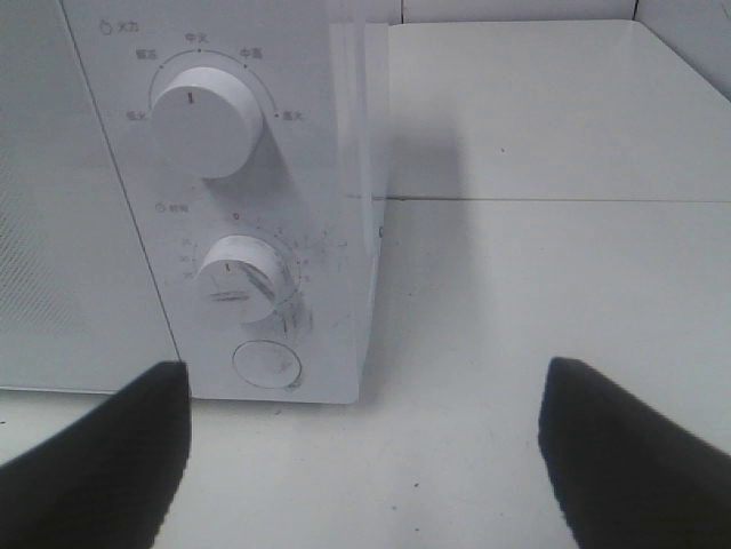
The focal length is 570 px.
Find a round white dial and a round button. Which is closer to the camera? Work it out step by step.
Round white dial: pixel (207, 119), depth ≈ 20.1 cm
Round button: pixel (267, 365), depth ≈ 29.5 cm
Depths: 20.1 < 29.5
Closer to the camera: round white dial
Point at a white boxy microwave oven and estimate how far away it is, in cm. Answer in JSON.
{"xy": [194, 148], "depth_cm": 20.9}
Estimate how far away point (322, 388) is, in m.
0.303
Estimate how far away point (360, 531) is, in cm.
26.9
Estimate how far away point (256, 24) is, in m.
0.197
